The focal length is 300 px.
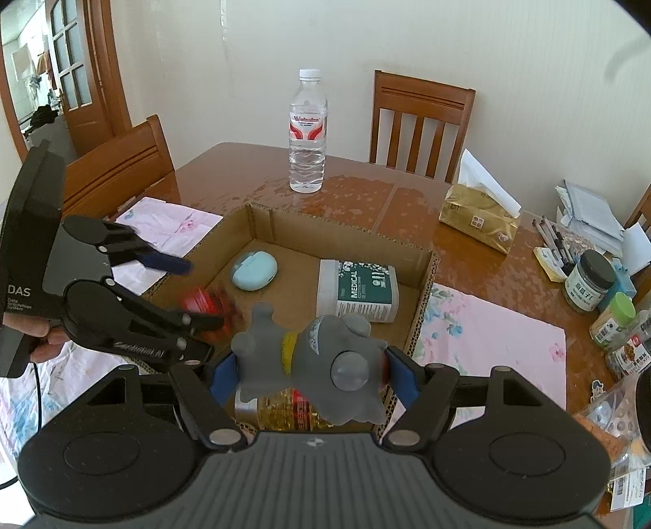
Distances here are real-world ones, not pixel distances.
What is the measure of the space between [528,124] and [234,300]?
3.953 ft

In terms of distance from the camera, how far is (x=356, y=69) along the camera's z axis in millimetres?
986

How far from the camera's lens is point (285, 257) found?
39.7 centimetres

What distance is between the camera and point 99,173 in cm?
50.6

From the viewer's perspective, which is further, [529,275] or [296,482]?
[529,275]

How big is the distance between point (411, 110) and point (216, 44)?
0.98 metres

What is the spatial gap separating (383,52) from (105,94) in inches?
68.75

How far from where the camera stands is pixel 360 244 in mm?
353

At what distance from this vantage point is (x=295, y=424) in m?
0.21

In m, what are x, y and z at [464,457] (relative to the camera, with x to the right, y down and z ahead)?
(0.029, 0.035, 0.047)

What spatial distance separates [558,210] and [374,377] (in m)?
1.29

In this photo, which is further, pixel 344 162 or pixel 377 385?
pixel 344 162

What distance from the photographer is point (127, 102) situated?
4.746ft

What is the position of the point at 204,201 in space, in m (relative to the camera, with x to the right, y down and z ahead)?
(-0.204, -0.146, 0.524)

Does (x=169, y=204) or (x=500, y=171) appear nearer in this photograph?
(x=169, y=204)

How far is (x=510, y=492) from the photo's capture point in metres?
0.03

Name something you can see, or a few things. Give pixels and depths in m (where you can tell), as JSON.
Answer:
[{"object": "grey elephant toy", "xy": [313, 350], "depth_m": 0.115}, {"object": "desk", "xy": [407, 195], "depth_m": 0.531}, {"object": "tissue pack", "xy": [480, 222], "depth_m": 0.419}, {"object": "water bottle", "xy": [307, 134]}]

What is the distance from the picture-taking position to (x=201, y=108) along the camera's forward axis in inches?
54.23
